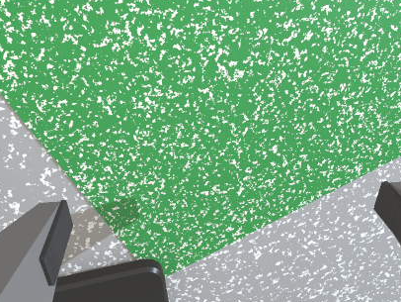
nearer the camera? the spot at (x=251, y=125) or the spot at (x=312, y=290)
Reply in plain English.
It looks like the spot at (x=251, y=125) is nearer.
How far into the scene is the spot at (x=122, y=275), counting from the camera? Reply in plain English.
Maybe 6.0 inches.
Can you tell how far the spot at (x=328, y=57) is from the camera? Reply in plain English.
Depth: 5.4 inches.
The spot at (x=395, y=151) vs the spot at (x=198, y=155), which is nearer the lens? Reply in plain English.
The spot at (x=198, y=155) is closest.
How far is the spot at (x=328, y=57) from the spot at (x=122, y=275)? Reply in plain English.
Approximately 5.0 inches.
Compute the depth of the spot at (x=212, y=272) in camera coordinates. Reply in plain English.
I'd estimate 7.1 inches.
